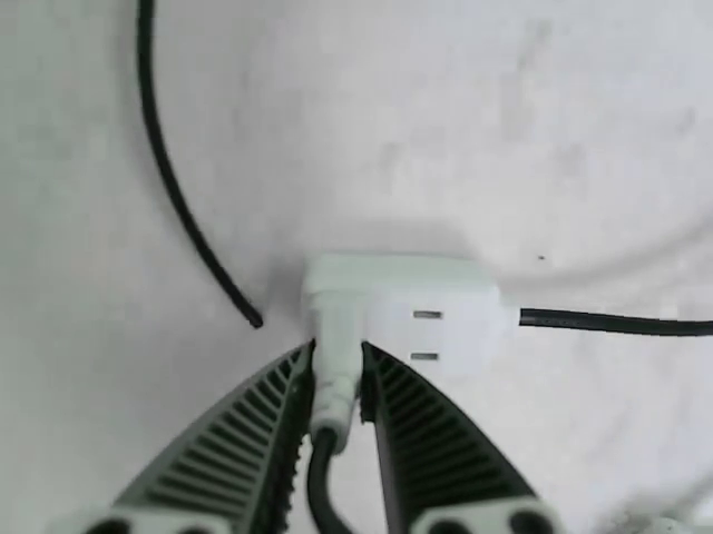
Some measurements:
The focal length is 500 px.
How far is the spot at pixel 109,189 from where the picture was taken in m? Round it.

0.11

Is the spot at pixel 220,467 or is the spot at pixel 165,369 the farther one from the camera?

spot at pixel 165,369

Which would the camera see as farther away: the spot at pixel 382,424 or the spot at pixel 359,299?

spot at pixel 359,299

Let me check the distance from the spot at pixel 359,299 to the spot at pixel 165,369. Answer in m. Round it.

0.06

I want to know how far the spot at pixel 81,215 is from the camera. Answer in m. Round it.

0.12

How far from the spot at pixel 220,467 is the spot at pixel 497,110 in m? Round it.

0.09

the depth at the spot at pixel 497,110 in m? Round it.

0.11

